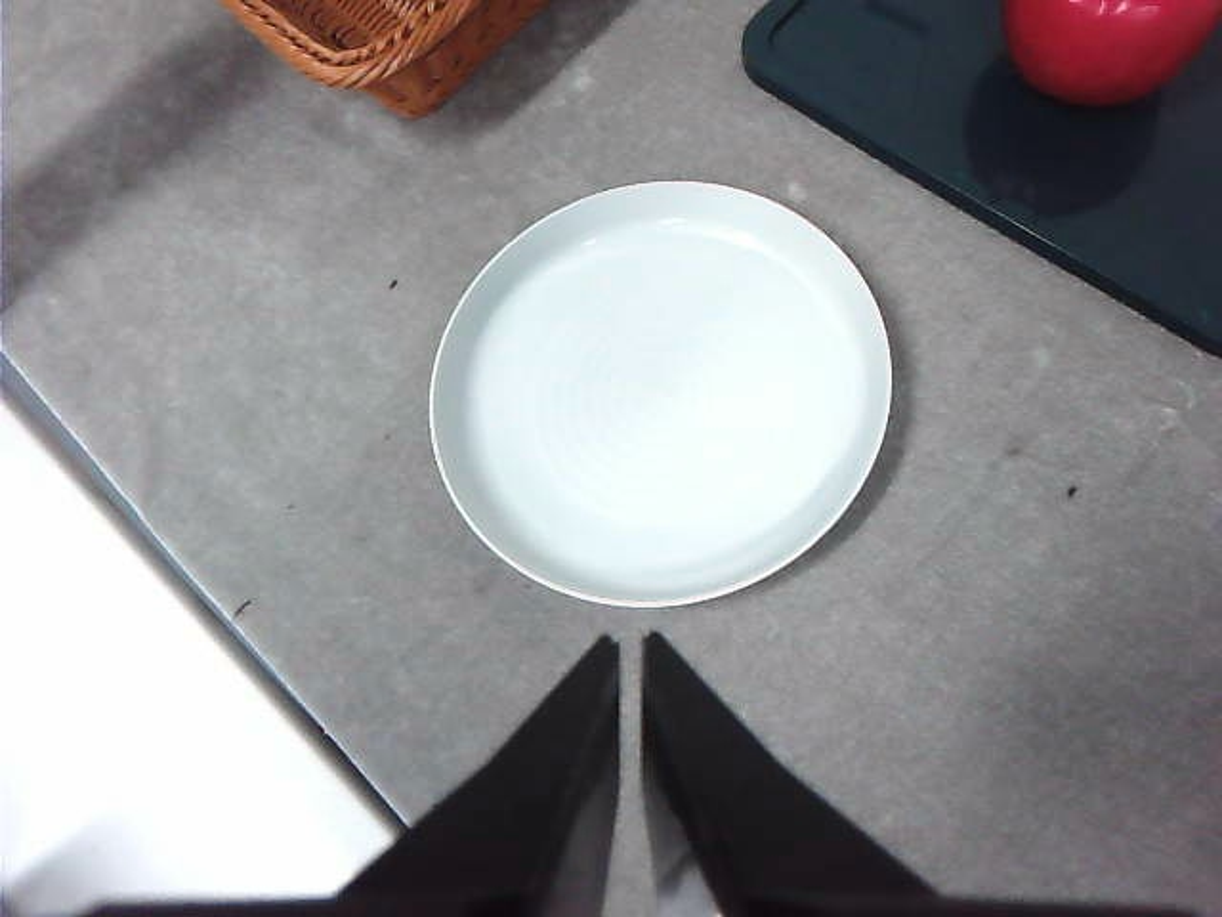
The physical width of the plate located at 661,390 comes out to 7.3 inches.
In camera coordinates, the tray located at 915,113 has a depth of 14.9 inches.
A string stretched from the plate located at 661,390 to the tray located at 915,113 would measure 6.6 inches.
